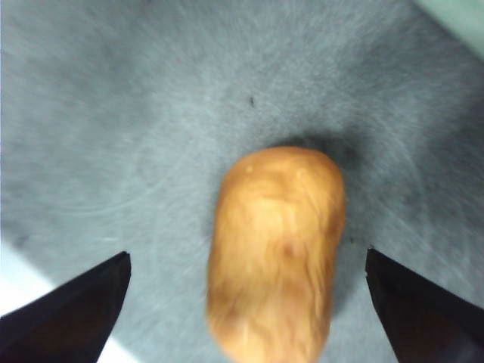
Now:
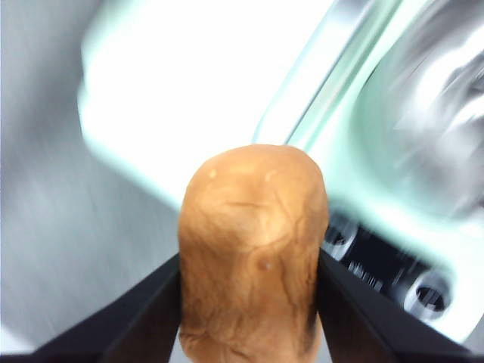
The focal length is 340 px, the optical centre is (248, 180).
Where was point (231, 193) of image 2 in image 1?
moved
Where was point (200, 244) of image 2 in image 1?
moved
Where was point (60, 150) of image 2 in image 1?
out of view
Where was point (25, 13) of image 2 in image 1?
out of view
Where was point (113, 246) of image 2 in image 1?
[130, 33]
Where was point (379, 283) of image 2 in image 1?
out of view
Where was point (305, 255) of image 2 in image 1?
moved
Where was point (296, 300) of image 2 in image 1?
moved
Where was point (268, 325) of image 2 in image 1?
moved
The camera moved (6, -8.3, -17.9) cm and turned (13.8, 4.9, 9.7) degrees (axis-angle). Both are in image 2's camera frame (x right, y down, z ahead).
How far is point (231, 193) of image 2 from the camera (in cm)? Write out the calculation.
Same point in image 1: it moved, so can't triangulate
Estimated depth ~ 9.6 cm
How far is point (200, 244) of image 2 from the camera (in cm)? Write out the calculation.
Same point in image 1: it moved, so can't triangulate
Estimated depth ~ 9.8 cm
